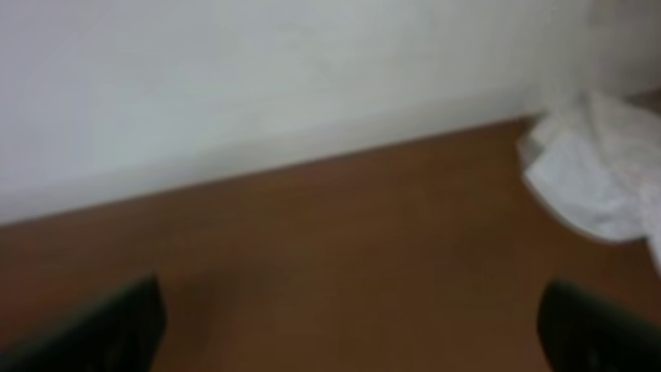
<question>Which way, and how far, should the hand shift sideways to be centered on the white fabric at column 634, row 177 in cm? Round it. Format: JSON Positive means right.</question>
<answer>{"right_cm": 29}</answer>
<question>how much further does the gripper need to advance to be level with the white fabric at column 634, row 177
Report lengths in cm. Round it. Format: JSON</question>
<answer>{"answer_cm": 29}</answer>
